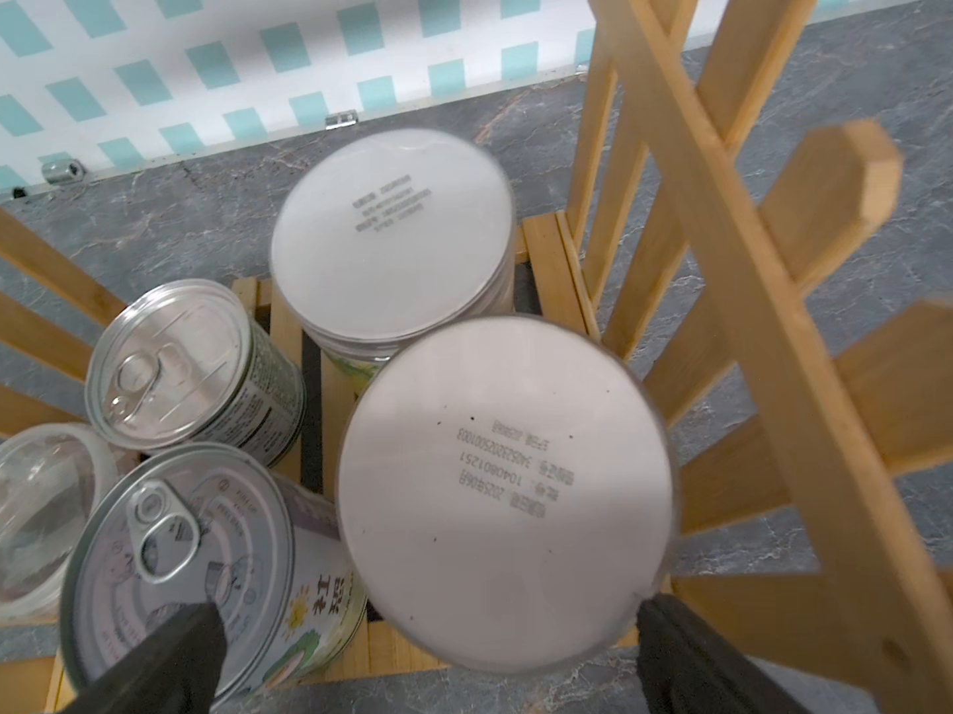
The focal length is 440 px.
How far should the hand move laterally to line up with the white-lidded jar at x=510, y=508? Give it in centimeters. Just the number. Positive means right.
+1.9

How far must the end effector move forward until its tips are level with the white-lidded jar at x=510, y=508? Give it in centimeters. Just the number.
2.3

